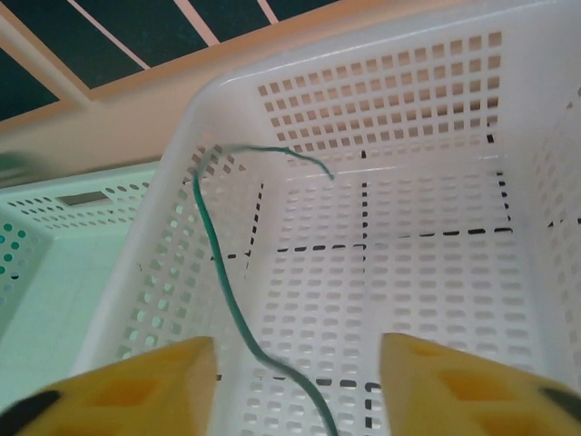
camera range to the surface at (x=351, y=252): 11 inches
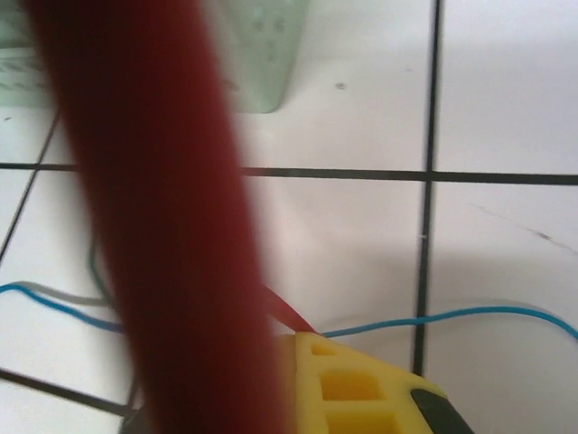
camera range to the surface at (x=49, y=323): 6 inches
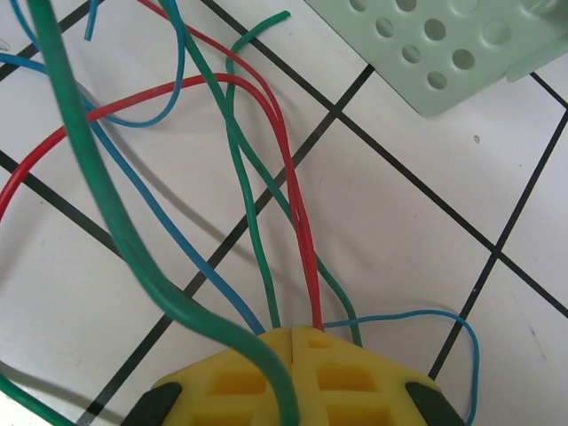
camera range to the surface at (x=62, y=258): 5 inches
